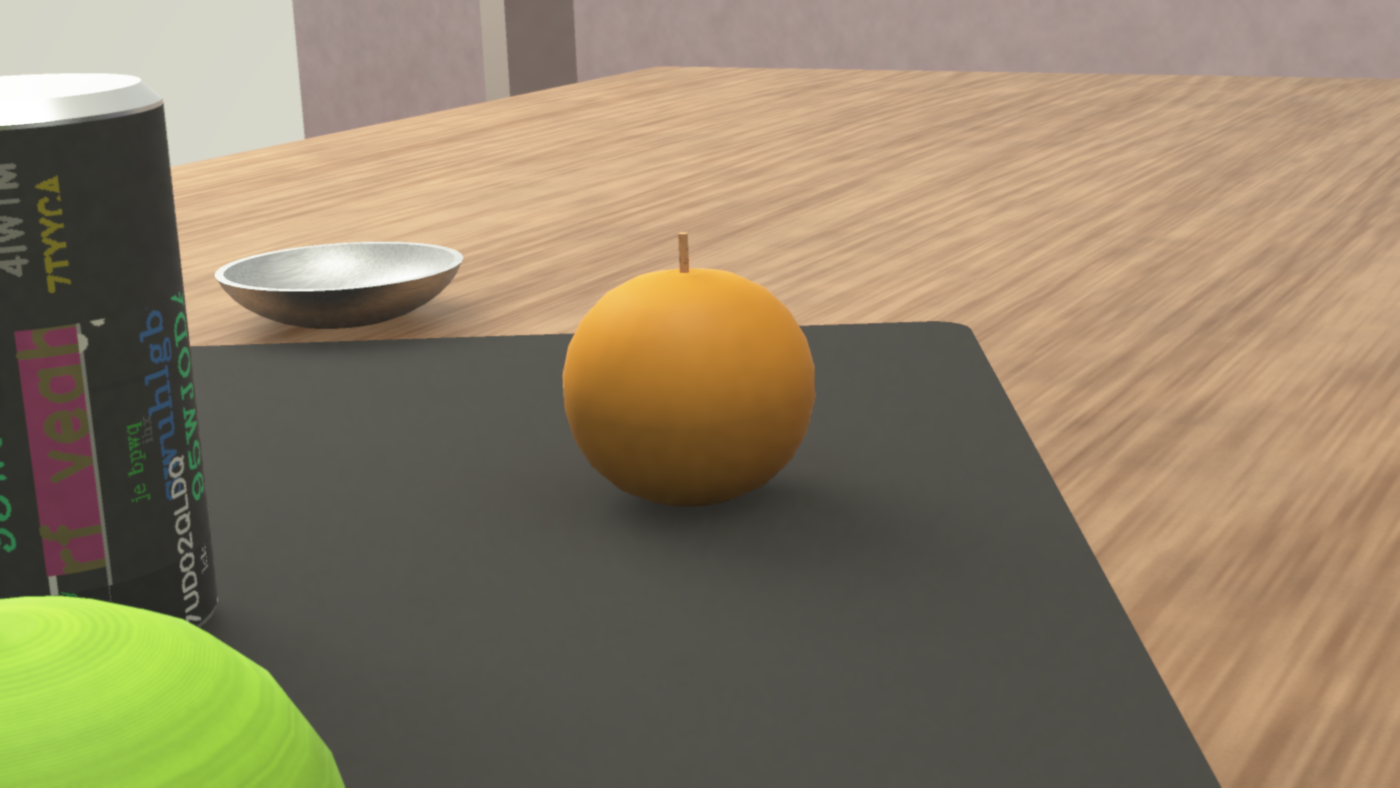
| further back: the surface at (909,106) or the bowl at (340,274) | surface at (909,106) |
| further back: the surface at (247,679) or the surface at (121,118) | surface at (121,118) |
| further back: the surface at (988,226) or the surface at (647,315) | surface at (988,226) |
| further back: the surface at (750,302) or the surface at (71,321) | surface at (750,302) |
